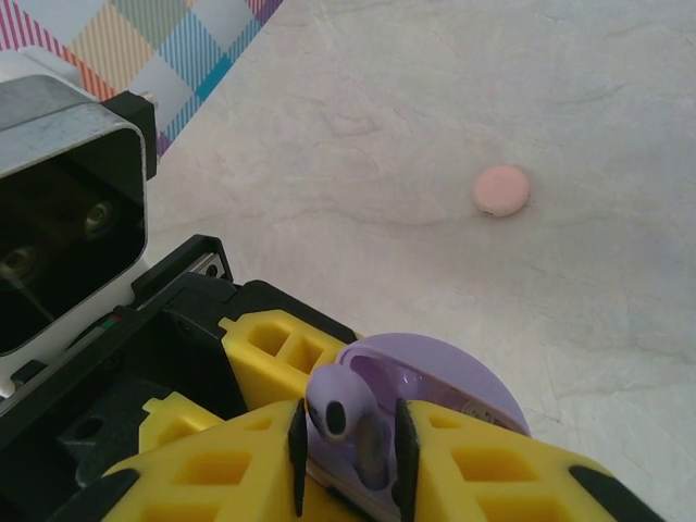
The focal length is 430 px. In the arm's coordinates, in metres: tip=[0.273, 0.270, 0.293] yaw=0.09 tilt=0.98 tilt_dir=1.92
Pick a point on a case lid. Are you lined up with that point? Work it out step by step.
Case lid: at (457, 374)
Spot straight below the gripper: (349, 423)
Offset right in the picture ≈ 0.023 m
Offset up in the picture ≈ 0.011 m
Picture right, in the arm's axes = (cos(yaw), sin(yaw)) = (cos(0.09), sin(0.09)) = (0.996, 0.090)
Picture up, in the arm's axes = (-sin(yaw), cos(yaw)) = (-0.090, 0.996)
Move = offset right * picture right + offset up * picture up = 0.023 * (0.996, 0.090) + 0.011 * (-0.090, 0.996) = (0.022, 0.013) m
New position = tip + move = (0.273, 0.270) + (0.022, 0.013) = (0.295, 0.283) m
Distance to move = sqrt(0.022^2 + 0.013^2) = 0.026 m
Lined up (within 0.02 m)? 0.026 >= 0.02, so no
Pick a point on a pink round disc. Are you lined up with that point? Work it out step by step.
Pink round disc: at (501, 189)
Spot straight below the gripper: (349, 423)
Offset right in the picture ≈ 0.055 m
Offset up in the picture ≈ 0.227 m
Picture right, in the arm's axes = (cos(yaw), sin(yaw)) = (cos(0.09), sin(0.09)) = (0.996, 0.090)
Picture up, in the arm's axes = (-sin(yaw), cos(yaw)) = (-0.090, 0.996)
Move = offset right * picture right + offset up * picture up = 0.055 * (0.996, 0.090) + 0.227 * (-0.090, 0.996) = (0.034, 0.231) m
New position = tip + move = (0.273, 0.270) + (0.034, 0.231) = (0.307, 0.501) m
Distance to move = sqrt(0.034^2 + 0.231^2) = 0.233 m
Lined up (within 0.02 m)? 0.233 >= 0.02, so no
